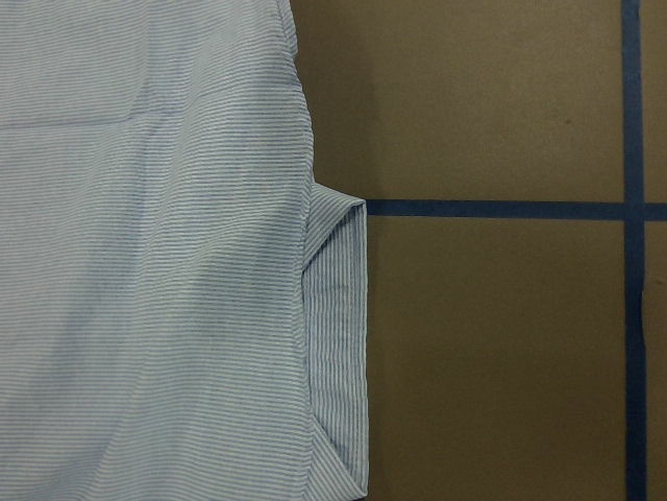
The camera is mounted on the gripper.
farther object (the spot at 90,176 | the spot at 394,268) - the spot at 90,176
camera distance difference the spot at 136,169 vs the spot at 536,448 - 67 mm
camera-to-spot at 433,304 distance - 275 mm
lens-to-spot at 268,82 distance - 290 mm
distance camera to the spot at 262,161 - 290 mm
